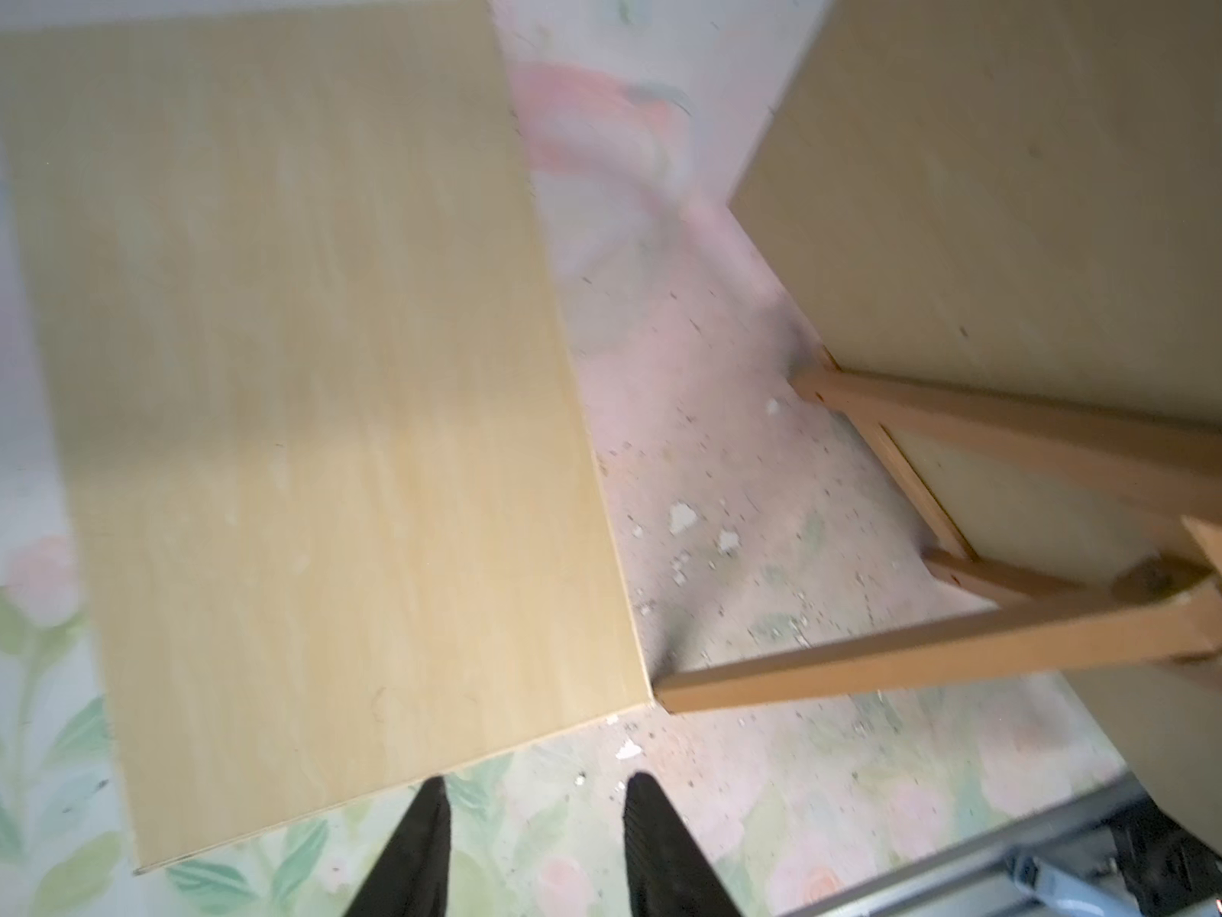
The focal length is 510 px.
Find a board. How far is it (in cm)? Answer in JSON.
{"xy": [358, 606], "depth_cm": 30.0}
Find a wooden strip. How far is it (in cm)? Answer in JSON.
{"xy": [1005, 651], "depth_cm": 18.1}
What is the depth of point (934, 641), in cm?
19.6
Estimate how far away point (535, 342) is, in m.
0.33
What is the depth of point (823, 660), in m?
0.23
